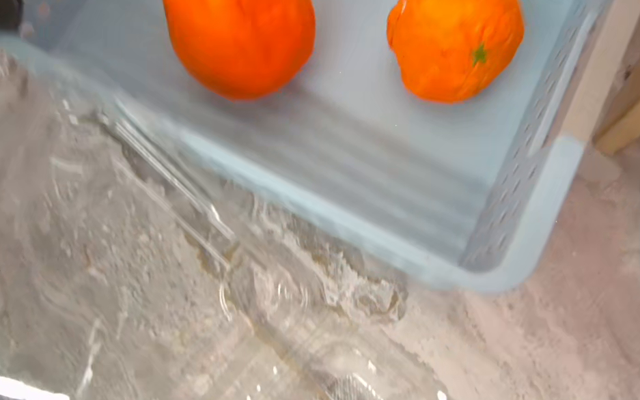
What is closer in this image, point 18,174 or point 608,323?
point 608,323

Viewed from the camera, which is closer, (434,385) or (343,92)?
(434,385)

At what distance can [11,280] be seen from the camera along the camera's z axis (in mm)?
256

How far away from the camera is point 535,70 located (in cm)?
26.4

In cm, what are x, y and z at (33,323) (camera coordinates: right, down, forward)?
(-15.1, 6.2, 24.8)

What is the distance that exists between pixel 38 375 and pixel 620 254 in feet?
1.008

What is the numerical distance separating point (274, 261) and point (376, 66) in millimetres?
122

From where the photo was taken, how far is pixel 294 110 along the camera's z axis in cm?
27.1

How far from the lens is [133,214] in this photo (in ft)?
0.856

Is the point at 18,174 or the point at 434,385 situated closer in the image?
the point at 434,385

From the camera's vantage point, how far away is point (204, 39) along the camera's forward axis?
0.706ft

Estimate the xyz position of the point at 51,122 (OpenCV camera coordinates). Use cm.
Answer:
(-15.7, -4.2, 28.2)

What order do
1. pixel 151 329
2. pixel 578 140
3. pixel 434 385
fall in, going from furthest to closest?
pixel 151 329
pixel 434 385
pixel 578 140

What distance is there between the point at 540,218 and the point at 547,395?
0.101m

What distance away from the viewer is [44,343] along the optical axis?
245mm

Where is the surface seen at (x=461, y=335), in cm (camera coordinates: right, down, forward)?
(7.3, 6.4, 22.7)

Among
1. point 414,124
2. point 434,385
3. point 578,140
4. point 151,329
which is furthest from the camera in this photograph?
point 414,124

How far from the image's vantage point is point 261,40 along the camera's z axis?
218 mm

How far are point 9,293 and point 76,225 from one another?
0.156 feet

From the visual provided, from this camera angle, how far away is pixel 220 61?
21.9 centimetres

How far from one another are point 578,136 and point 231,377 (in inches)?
7.40

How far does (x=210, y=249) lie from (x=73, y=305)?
7.7 cm

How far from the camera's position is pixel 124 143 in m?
0.274
